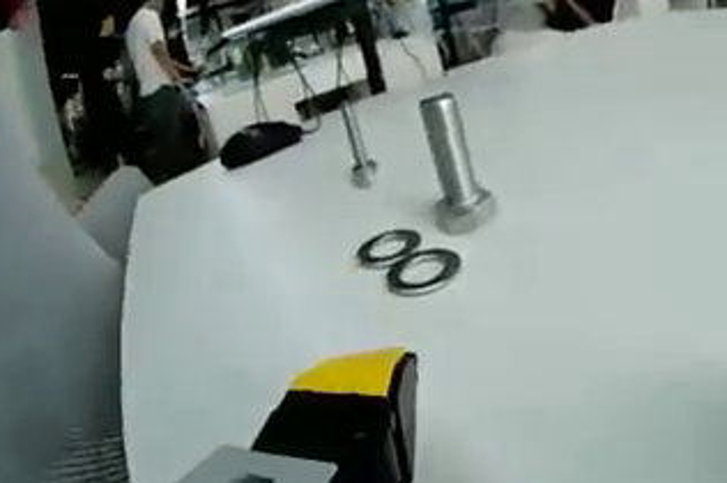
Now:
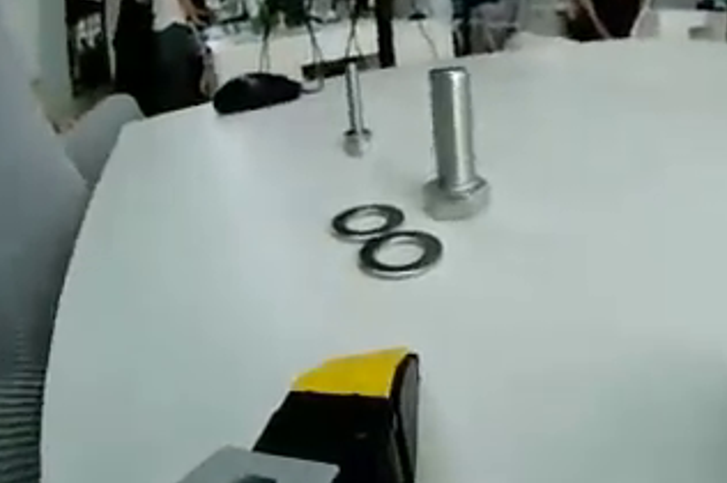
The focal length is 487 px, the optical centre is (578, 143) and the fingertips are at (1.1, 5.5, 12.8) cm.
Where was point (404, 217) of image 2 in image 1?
[421, 237]
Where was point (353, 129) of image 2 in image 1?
[358, 164]
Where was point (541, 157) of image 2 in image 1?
[537, 160]
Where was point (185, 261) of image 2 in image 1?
[228, 314]
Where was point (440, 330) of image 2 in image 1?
[458, 340]
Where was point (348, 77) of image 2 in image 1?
[345, 115]
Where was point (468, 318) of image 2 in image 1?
[487, 322]
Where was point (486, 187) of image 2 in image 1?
[491, 198]
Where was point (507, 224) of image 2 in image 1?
[514, 230]
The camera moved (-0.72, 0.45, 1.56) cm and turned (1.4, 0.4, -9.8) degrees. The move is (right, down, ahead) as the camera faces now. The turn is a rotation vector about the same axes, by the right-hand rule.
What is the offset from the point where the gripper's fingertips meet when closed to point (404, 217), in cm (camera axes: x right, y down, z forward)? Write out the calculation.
In image 1: (421, 237)
Lens distortion: small
Without the rotation = (421, 237) rotated by (-1.4, -0.4, 9.8) degrees = (402, 221)
Shift in y = 221 − 217 = 4 px, too small to triangulate
Depth ≈ 20.9 cm
Right of the camera ≈ -7.9 cm
Down from the camera ≈ 3.4 cm
From the fingertips = (right, down, depth) − fingertips = (-7.9, 3.4, 20.9) − (1.1, 5.5, 12.8) = (-9.0, -2.1, 8.1) cm
Would closing now pinch that exact spot? no
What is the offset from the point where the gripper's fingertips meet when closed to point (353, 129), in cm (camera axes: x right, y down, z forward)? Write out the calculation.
In image 1: (358, 164)
Lens distortion: too large to triangulate
Depth ≈ 30.4 cm
Right of the camera ≈ -15.3 cm
Down from the camera ≈ -0.9 cm
From the fingertips = (right, down, depth) − fingertips = (-15.3, -0.9, 30.4) − (1.1, 5.5, 12.8) = (-16.4, -6.4, 17.6) cm
Would closing now pinch that exact spot? no
